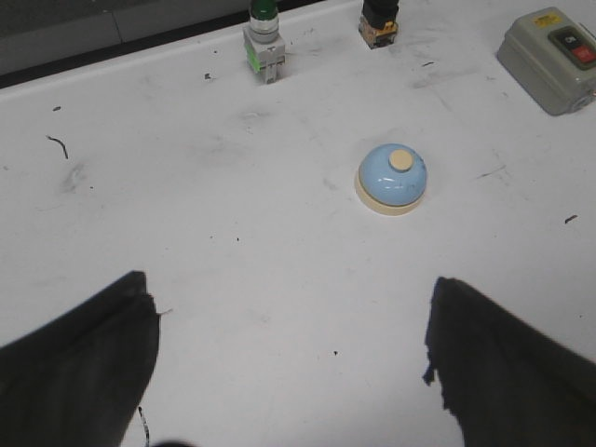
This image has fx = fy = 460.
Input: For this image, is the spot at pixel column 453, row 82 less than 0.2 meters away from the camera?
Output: no
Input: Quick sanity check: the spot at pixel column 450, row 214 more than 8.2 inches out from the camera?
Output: yes
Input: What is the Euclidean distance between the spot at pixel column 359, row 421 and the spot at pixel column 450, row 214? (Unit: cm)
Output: 19.0 centimeters
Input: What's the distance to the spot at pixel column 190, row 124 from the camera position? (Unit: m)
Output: 0.440 meters
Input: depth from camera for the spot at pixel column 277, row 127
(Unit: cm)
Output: 44.4 centimeters
